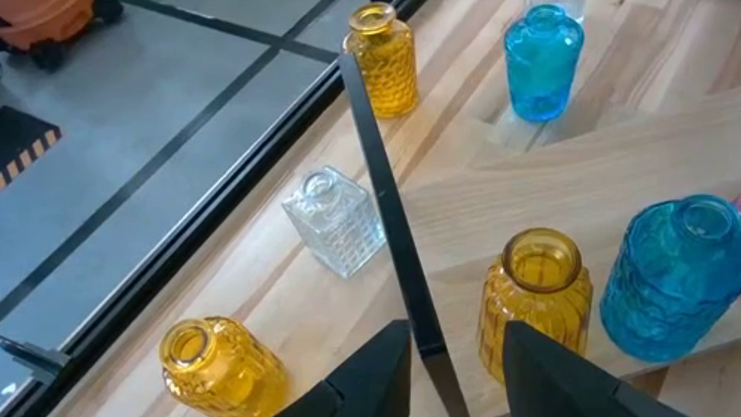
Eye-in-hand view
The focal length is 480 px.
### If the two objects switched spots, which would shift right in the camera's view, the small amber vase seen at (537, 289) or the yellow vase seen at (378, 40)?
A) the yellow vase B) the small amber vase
A) the yellow vase

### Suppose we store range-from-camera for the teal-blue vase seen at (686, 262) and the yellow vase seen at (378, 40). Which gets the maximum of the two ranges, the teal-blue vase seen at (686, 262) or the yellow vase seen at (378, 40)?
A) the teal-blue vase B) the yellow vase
B) the yellow vase

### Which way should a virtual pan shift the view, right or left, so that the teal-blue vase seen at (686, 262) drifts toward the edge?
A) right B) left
B) left

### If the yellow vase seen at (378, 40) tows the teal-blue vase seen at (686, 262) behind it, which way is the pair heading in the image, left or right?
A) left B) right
A) left

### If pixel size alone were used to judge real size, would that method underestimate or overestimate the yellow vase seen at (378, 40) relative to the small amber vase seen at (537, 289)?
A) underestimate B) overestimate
A) underestimate

